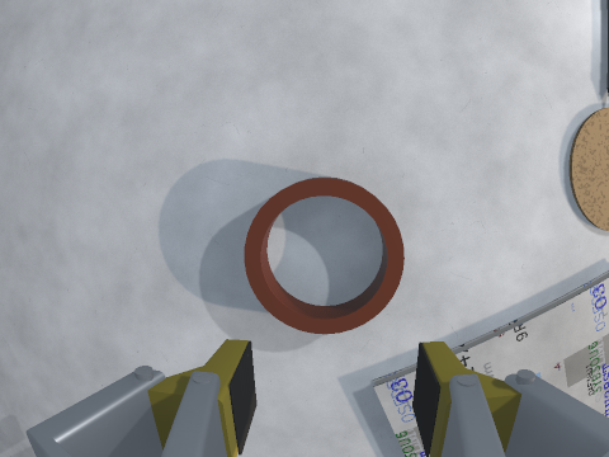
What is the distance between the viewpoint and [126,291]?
274 mm

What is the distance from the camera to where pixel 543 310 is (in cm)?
25.0

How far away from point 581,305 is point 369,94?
0.218 meters

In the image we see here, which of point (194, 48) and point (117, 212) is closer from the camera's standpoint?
point (194, 48)

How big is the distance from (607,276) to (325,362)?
22.8cm

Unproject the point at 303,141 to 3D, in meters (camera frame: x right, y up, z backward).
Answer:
(-0.001, 0.055, -0.248)

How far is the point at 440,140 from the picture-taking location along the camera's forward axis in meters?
0.241

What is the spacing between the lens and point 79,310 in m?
0.281

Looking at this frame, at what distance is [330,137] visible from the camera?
0.809 ft

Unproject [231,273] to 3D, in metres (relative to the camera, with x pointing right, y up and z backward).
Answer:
(-0.050, -0.030, -0.265)

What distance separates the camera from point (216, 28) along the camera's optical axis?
240 millimetres

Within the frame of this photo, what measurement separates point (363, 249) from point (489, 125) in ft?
0.390

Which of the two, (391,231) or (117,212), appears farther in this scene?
(117,212)

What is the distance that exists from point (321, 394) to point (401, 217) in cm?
14.1

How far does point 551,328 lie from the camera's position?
0.804 feet

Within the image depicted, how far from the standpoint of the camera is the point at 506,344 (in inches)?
9.82
